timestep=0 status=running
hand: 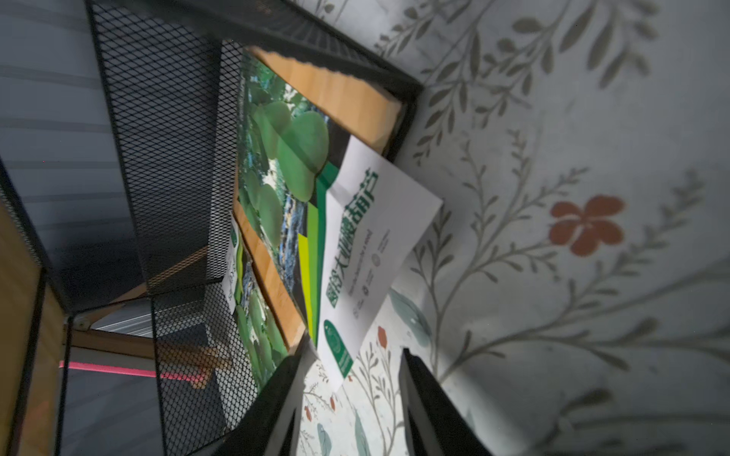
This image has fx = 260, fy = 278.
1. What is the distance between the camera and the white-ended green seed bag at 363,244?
10 centimetres.
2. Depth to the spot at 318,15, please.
14 centimetres.
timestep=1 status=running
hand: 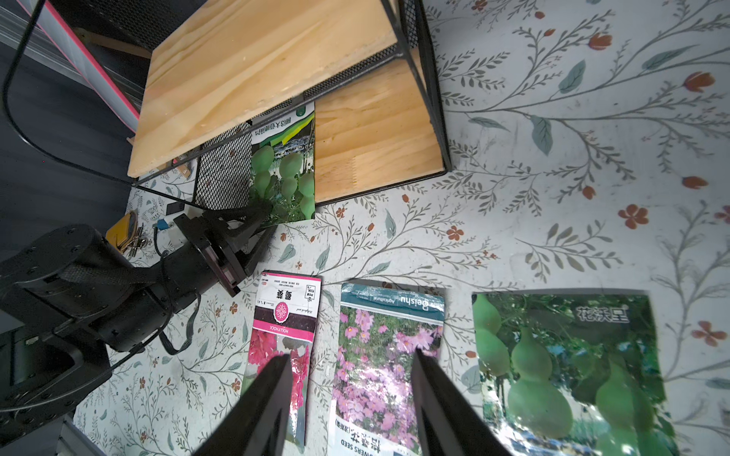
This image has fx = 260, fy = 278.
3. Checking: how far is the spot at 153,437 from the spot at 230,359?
21 centimetres.
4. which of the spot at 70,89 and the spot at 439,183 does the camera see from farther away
The spot at 70,89.
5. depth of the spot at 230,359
37 centimetres.
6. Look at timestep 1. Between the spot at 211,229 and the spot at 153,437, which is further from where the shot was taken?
The spot at 153,437.
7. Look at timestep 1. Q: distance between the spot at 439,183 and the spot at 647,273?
17 centimetres.
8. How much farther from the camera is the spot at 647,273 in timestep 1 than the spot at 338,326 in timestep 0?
6 centimetres.
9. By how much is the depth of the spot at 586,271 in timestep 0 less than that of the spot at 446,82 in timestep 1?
23 centimetres.
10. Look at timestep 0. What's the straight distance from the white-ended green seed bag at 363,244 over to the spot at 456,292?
4 centimetres.
